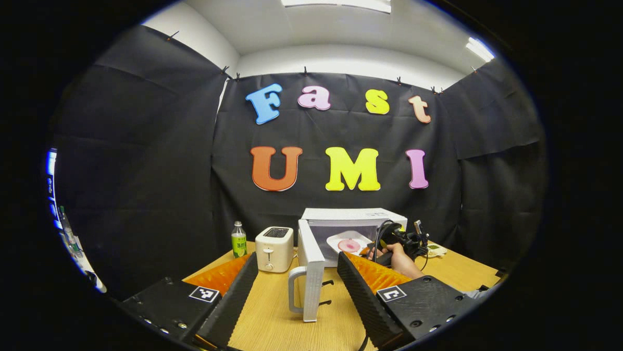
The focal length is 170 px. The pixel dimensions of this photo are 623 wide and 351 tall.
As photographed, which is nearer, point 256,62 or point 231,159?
point 231,159

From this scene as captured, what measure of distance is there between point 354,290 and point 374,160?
0.931m

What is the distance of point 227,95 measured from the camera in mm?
958

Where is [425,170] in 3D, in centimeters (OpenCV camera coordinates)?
(74.6, -4.1, 90.6)

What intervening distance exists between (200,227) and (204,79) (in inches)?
43.70

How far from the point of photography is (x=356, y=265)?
0.118 meters

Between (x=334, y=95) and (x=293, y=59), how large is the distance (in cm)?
71.9

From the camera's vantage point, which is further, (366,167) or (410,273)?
(366,167)

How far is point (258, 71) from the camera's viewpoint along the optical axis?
1.182m

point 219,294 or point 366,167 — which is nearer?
point 219,294

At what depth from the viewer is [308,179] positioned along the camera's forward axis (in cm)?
92.5

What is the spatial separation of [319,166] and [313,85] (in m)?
0.637

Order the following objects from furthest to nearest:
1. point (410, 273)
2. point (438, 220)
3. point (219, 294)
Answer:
point (438, 220) > point (410, 273) > point (219, 294)

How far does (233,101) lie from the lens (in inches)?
38.03

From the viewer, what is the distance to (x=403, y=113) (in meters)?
0.961

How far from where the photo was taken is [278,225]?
89.0 centimetres

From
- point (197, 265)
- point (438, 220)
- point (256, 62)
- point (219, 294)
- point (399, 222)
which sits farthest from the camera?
point (256, 62)

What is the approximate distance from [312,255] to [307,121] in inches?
34.92

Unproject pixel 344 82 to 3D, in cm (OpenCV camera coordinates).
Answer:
(24.3, -74.6, 99.0)

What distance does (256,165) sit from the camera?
93.1 cm

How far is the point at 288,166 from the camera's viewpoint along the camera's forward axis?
36.79 inches

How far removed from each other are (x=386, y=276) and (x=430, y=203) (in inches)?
42.79

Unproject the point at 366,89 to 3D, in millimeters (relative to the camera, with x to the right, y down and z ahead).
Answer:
(399, -683, 986)
